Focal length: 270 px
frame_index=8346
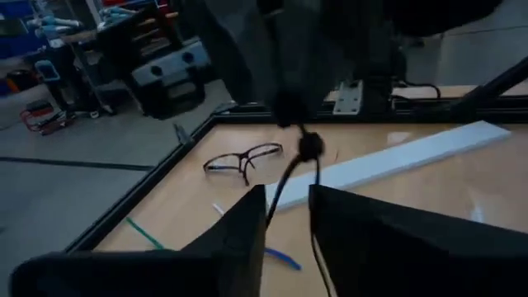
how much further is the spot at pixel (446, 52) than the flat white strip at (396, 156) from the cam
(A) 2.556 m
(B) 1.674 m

A

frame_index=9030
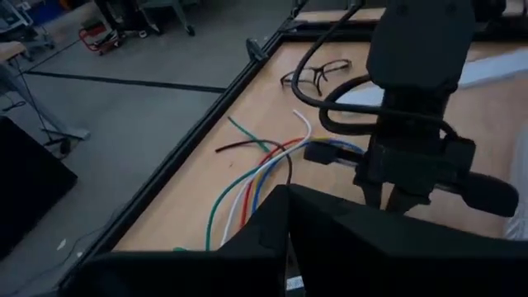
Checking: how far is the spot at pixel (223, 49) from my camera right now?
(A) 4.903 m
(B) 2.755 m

B

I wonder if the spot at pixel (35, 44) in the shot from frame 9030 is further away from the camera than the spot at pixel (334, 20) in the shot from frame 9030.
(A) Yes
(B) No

A

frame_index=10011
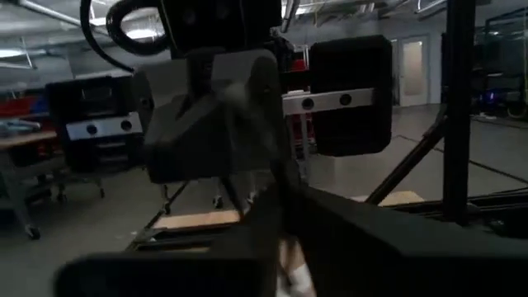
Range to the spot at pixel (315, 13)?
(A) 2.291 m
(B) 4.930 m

B

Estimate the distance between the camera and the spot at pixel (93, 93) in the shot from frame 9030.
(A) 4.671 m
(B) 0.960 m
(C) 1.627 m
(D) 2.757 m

D

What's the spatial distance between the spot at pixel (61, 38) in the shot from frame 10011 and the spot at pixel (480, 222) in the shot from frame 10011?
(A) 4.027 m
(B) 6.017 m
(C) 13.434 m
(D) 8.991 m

B

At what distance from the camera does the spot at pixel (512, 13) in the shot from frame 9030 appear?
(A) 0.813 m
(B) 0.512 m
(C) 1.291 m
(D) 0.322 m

B

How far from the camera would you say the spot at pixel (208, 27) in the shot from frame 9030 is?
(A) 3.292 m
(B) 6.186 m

A

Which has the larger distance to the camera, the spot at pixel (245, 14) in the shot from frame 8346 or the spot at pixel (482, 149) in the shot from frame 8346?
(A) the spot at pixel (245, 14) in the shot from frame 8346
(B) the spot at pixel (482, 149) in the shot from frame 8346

B

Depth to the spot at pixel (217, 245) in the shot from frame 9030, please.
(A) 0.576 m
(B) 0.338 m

B

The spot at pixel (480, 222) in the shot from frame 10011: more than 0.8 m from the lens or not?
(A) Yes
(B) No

B

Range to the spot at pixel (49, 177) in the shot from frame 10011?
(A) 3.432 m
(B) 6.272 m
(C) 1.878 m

A

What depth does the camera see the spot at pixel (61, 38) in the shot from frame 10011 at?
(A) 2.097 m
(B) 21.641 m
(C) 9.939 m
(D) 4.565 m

D

